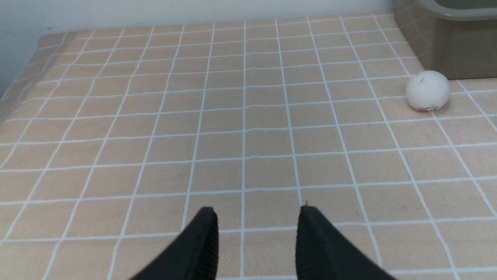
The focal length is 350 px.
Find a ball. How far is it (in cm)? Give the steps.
Location: (428, 86)
Edges: (427, 70), (427, 111)
Span in the image = 111 − 70 = 41 px
Physical span ≈ 4.0 cm
Distance from the camera = focal length × physical span ÷ span in the image = 350 × 4.0 ÷ 41 = 34.1 cm
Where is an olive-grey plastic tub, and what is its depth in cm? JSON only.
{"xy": [447, 26], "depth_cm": 33.5}
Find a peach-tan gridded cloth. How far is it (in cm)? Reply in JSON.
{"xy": [245, 118], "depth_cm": 37.0}
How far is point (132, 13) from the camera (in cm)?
55.3
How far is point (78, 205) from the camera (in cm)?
29.9
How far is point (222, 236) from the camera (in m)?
0.09
